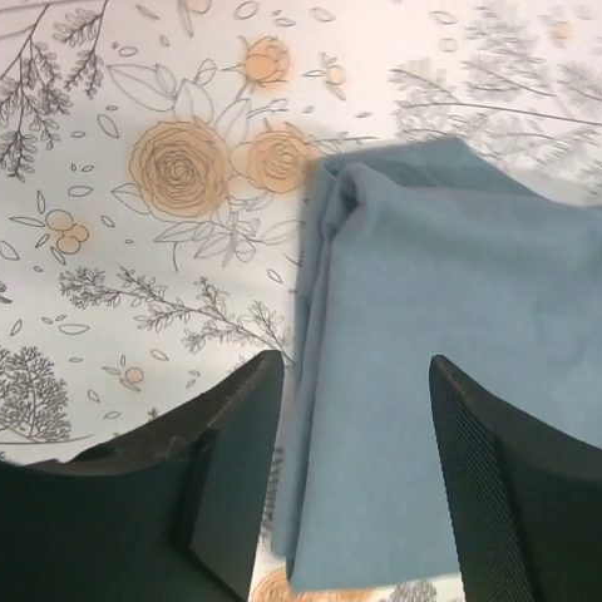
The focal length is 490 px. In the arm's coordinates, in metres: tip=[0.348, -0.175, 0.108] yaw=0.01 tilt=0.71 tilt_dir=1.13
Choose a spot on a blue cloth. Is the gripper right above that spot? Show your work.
Blue cloth: at (593, 316)
Spot straight below the gripper: (287, 299)
Error right in the image ≈ 0.155 m
Error up in the image ≈ -0.014 m
Image right, in the arm's axes = (cos(yaw), sin(yaw)) = (cos(0.01), sin(0.01)) = (1.000, 0.010)
Image up, in the arm's axes = (-sin(yaw), cos(yaw)) = (-0.010, 1.000)
Move = error right × image right + error up × image up = 0.155 × (1.000, 0.010) + (-0.014) × (-0.010, 1.000) = (0.155, -0.012) m
Goal = tip + move = (0.348, -0.175) + (0.155, -0.012) = (0.503, -0.187) m
Distance to move = √(0.155² + (-0.012)²) = 0.155 m
Lined up (within 0.02 m)? 0.155 ≥ 0.02, so no
